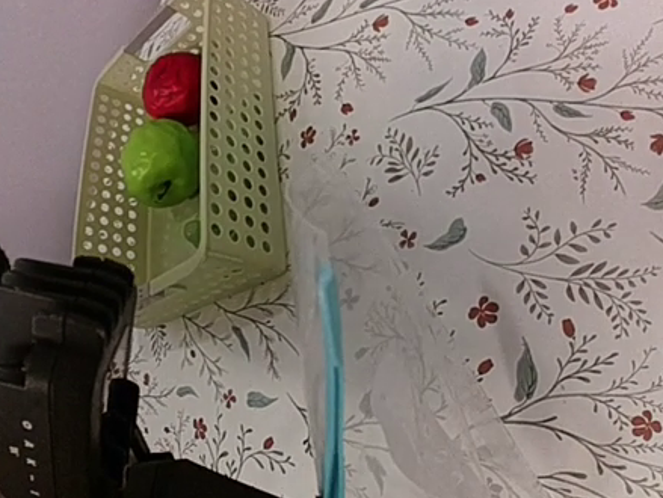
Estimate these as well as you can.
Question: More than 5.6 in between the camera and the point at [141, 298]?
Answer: Yes.

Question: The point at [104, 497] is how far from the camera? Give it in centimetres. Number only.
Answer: 9.2

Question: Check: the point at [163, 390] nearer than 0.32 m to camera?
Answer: No.

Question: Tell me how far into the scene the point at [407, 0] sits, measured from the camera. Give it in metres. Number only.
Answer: 0.355

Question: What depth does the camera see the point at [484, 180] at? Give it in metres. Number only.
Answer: 0.285

